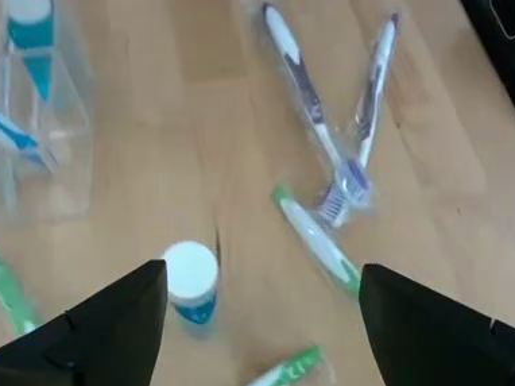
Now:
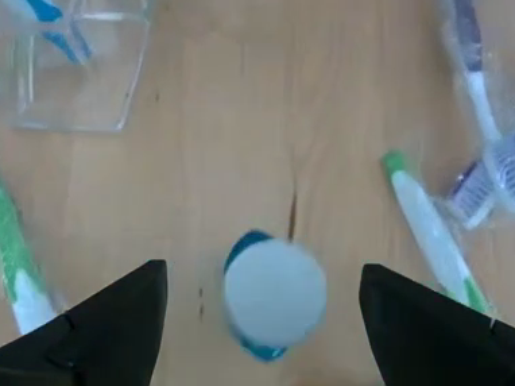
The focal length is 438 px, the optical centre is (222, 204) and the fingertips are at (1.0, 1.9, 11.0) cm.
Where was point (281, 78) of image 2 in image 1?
[191, 153]
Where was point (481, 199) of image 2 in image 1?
[339, 205]
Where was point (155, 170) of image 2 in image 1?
[114, 233]
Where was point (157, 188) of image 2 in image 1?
[117, 245]
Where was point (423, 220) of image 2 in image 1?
[305, 227]
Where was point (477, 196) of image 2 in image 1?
[336, 204]
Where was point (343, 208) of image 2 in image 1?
[251, 231]
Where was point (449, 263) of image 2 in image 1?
[329, 252]
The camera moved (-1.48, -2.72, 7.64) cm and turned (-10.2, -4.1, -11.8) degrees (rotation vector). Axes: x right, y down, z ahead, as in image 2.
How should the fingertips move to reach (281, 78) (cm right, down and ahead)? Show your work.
In image 1: (191, 153)
Lens distortion: small
Without the rotation = (191, 153) rotated by (10.2, 4.1, 11.8) degrees = (241, 70)
Disparity in x = 241 - 281 = -40 px
Pixels from centre = 241 - 222 = 19 px
Depth = (focal length · move right - pixels from centre · move ahead) / disparity = (438 · (-1.48) - 19 · 7.64) / (-40) = (-648.24 - 145.16) / (-40) = -793.4 / (-40) = 19.8 cm
Right of the camera = (x - centre x) · depth / focal length = (281 - 222) · 19.8 / 438 = 2.7 cm
Down from the camera = (y - centre y) · depth / focal length = (78 - 204) · 19.8 / 438 = -5.7 cm
From the fingertips = (right, down, depth) - fingertips = (2.7, -5.7, 19.8) - (1.0, 1.9, 11.0) = (1.7, -7.6, 8.8) cm
Between the fingers? no
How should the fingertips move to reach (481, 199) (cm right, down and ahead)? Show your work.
In image 1: (339, 205)
Lens distortion: small
Without the rotation = (339, 205) rotated by (10.2, 4.1, 11.8) degrees = (380, 154)
Disparity in x = 380 - 481 = -101 px
Pixels from centre = 380 - 222 = 158 px
Depth = (focal length · move right - pixels from centre · move ahead) / disparity = (438 · (-1.48) - 158 · 7.64) / (-101) = (-648.24 - 1207.12) / (-101) = -1855.36 / (-101) = 18.4 cm
Right of the camera = (x - centre x) · depth / focal length = (481 - 222) · 18.4 / 438 = 10.9 cm
Down from the camera = (y - centre y) · depth / focal length = (199 - 204) · 18.4 / 438 = -0.2 cm
From the fingertips = (right, down, depth) - fingertips = (10.9, -0.2, 18.4) - (1.0, 1.9, 11.0) = (9.9, -2.1, 7.4) cm
Between the fingers? no
